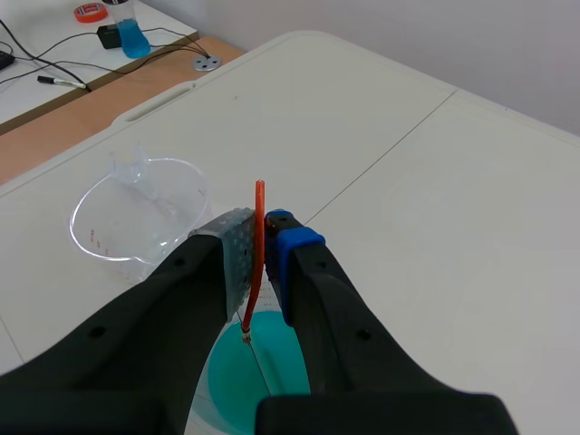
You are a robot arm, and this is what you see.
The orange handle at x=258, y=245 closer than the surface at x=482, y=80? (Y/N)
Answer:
Y.
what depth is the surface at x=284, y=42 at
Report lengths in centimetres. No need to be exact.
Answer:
Maybe 53 cm.
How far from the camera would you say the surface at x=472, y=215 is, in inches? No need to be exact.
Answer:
It's roughly 13 in from the lens.
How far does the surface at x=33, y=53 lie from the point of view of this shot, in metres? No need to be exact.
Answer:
Estimated at 0.93 m.
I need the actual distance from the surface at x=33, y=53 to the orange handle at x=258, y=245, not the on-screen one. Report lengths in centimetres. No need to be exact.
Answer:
roughly 114 cm
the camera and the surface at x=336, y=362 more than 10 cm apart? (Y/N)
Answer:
N.
